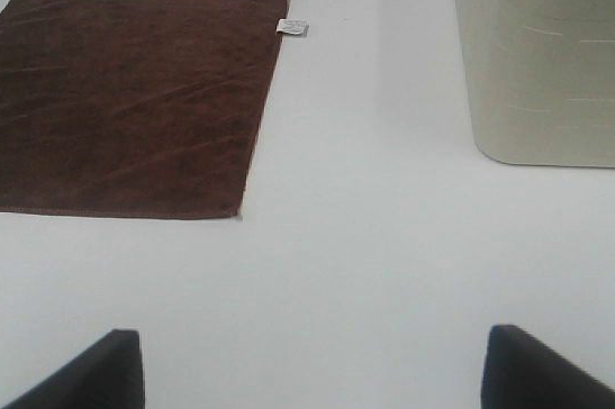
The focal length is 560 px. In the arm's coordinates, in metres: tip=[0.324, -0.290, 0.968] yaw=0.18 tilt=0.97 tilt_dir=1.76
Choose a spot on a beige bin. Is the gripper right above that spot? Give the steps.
Beige bin: at (563, 66)
Where the gripper would land: below the picture
Gap right in the picture ≈ 0.176 m
Gap up in the picture ≈ 0.264 m
Picture right, in the arm's axes = (cos(yaw), sin(yaw)) = (cos(0.18), sin(0.18)) = (0.984, 0.179)
Picture up, in the arm's axes = (-sin(yaw), cos(yaw)) = (-0.179, 0.984)
Move = gap right × picture right + gap up × picture up = 0.176 × (0.984, 0.179) + 0.264 × (-0.179, 0.984) = (0.126, 0.291) m
Goal = tip + move = (0.324, -0.290) + (0.126, 0.291) = (0.450, 0.001) m
Length of the move = √(0.126² + 0.291²) = 0.317 m
Lined up (within 0.02 m)? 0.317 ≥ 0.02, so no
